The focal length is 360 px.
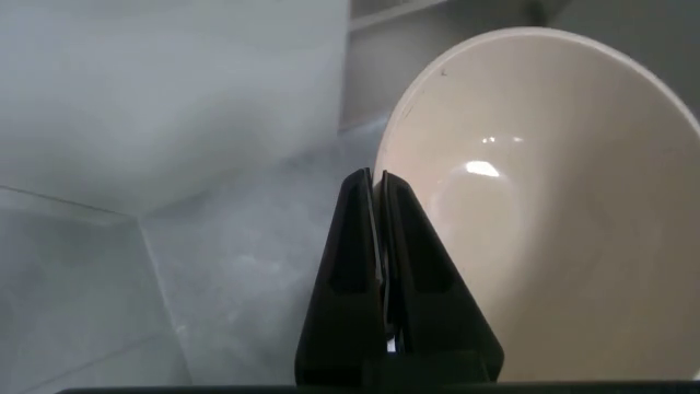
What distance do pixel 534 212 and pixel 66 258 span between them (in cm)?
53.1

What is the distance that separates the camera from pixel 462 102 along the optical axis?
152 mm

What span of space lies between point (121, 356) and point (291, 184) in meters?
0.391

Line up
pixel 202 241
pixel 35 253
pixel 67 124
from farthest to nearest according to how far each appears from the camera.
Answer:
pixel 202 241, pixel 35 253, pixel 67 124

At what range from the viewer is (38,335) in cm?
38.1

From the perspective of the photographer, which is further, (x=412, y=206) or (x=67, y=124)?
(x=67, y=124)

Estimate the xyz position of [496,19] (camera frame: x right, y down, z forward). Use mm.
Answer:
(273, -337, 656)

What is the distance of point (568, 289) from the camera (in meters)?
0.163

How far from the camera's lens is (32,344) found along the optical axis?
0.371m

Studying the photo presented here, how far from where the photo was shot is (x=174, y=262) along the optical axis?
2.237ft

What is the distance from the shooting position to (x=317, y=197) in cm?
71.9

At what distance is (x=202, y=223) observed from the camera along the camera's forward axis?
0.691 metres

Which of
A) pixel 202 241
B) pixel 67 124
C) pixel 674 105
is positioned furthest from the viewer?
pixel 202 241

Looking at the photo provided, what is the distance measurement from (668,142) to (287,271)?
2.073 feet

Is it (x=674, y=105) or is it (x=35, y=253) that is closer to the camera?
(x=674, y=105)

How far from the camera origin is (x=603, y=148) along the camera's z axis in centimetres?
16.3

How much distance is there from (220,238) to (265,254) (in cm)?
9.2

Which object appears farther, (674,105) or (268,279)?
(268,279)

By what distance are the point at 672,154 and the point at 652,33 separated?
0.423 metres

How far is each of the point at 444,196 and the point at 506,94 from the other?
5.3 centimetres

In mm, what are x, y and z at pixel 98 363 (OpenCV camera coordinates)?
(-324, 211, 460)

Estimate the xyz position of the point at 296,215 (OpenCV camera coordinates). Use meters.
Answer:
(-0.102, 0.027, 0.712)

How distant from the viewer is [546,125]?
6.53 inches
